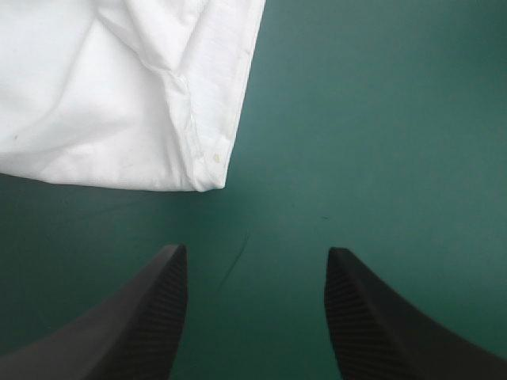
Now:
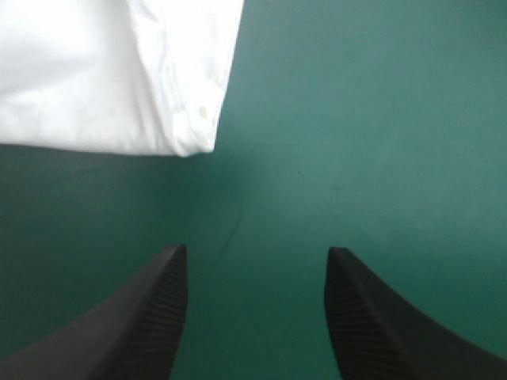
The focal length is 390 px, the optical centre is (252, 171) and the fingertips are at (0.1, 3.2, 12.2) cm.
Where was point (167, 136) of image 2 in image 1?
[189, 176]
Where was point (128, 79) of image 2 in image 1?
[161, 135]
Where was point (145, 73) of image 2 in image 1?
[174, 130]
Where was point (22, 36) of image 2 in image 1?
[82, 105]
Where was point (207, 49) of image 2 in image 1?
[220, 112]
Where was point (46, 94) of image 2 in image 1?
[97, 147]
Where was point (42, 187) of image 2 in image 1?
[89, 218]
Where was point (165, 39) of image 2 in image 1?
[190, 106]
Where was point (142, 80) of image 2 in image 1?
[171, 135]
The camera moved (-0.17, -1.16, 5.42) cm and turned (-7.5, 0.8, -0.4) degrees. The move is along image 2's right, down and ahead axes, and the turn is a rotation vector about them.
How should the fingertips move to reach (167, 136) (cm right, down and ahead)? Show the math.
In image 1: (189, 176)
Lens distortion: small
With the camera's turn undone = (189, 176) rotated by (7.5, -0.8, 0.4) degrees = (183, 124)
Shift in x = 183 - 167 = 16 px
Pixels from centre = 183 - 252 = -69 px
Depth = (focal length * move right - pixels from centre * move ahead) / shift = (390 * (-0.17) - (-69) * 5.42) / 16 = (-66.3 - (-373.98)) / 16 = 307.68 / 16 = 19.2 cm
Right of the camera = (x - centre x) * depth / focal length = (167 - 252) * 19.2 / 390 = -4.2 cm
Down from the camera = (y - centre y) * depth / focal length = (136 - 171) * 19.2 / 390 = -1.7 cm
From the fingertips = (right, down, depth) - fingertips = (-4.2, -1.7, 19.2) - (0.1, 3.2, 12.2) = (-4.3, -4.9, 7.0) cm
Between the fingers? no
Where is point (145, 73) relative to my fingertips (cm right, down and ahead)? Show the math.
In image 1: (174, 130)
Lens distortion: small
With the camera's turn undone = (174, 130) rotated by (7.5, -0.8, 0.4) degrees = (167, 77)
Shift in x = 167 - 145 = 22 px
Pixels from centre = 167 - 252 = -85 px
Depth = (focal length * move right - pixels from centre * move ahead) / shift = (390 * (-0.17) - (-85) * 5.42) / 22 = (-66.3 - (-460.7)) / 22 = 394.4 / 22 = 17.9 cm
Right of the camera = (x - centre x) * depth / focal length = (145 - 252) * 17.9 / 390 = -4.9 cm
Down from the camera = (y - centre y) * depth / focal length = (73 - 171) * 17.9 / 390 = -4.5 cm
From the fingertips = (right, down, depth) - fingertips = (-4.9, -4.5, 17.9) - (0.1, 3.2, 12.2) = (-5.0, -7.7, 5.7) cm
Between the fingers? no
